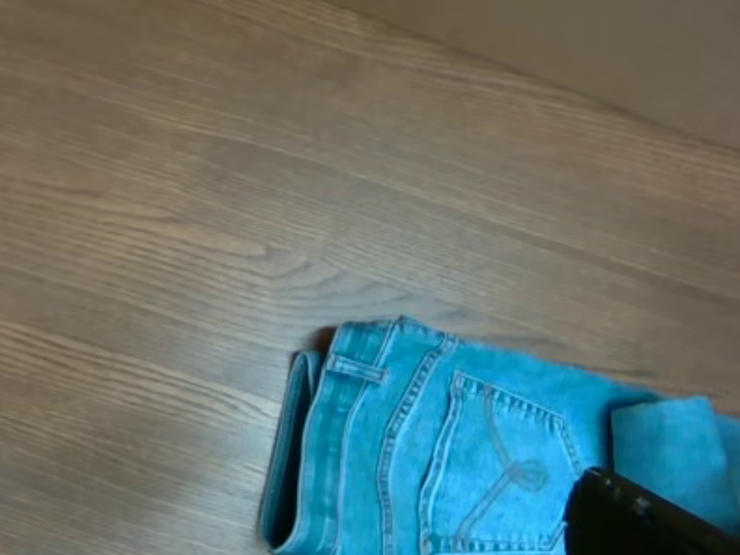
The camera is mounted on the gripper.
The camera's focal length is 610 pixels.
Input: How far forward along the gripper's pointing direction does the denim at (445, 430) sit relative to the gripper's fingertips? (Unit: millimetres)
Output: Around 315 millimetres
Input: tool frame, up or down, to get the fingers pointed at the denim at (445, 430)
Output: Down
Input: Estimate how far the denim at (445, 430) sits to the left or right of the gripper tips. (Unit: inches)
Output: Right: 5.1 inches
